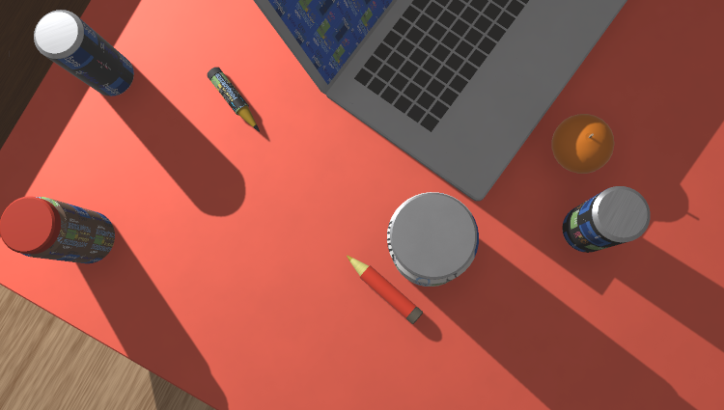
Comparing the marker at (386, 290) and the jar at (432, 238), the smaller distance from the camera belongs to the jar.
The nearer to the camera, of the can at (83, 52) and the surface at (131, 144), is the can at (83, 52).
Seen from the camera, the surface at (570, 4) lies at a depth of 78 cm.
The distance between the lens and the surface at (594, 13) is 77 cm.
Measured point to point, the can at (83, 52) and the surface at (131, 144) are 14 cm apart.
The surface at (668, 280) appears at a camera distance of 73 cm.
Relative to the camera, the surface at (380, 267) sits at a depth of 76 cm.
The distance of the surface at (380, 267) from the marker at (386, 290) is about 3 cm.
